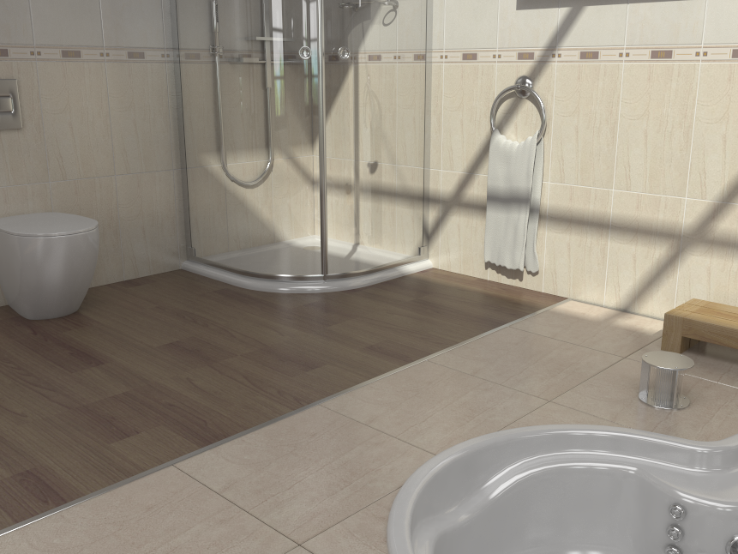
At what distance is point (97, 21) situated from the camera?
3.33 metres

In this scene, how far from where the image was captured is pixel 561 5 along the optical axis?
311 cm

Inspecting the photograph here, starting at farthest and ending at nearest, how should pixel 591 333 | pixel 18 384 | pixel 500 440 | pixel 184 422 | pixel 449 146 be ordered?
1. pixel 449 146
2. pixel 591 333
3. pixel 18 384
4. pixel 184 422
5. pixel 500 440

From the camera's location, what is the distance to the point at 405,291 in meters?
3.47

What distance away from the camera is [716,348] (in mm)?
2738

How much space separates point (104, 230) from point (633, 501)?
8.46 ft

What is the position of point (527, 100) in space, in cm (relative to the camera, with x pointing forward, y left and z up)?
(331, -69, 77)

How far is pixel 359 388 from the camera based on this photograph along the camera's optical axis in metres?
2.41

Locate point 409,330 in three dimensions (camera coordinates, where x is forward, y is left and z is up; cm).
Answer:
(294, -16, -21)

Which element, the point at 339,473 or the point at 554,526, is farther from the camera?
the point at 554,526

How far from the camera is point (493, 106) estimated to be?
3.39 m

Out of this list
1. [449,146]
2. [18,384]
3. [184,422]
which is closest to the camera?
[184,422]

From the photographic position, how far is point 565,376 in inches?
98.1

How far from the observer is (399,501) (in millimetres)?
1741

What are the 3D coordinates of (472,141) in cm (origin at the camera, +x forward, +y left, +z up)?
(356, -49, 63)

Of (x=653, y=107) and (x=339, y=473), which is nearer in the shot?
(x=339, y=473)

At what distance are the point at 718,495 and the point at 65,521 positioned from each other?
1558 mm

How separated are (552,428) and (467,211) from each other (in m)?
1.73

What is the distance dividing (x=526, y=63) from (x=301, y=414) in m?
1.91

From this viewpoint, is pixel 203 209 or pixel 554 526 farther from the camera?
pixel 203 209

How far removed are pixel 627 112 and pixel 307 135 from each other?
1333 mm

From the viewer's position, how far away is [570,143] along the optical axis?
126 inches

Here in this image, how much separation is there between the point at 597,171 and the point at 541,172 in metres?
0.26
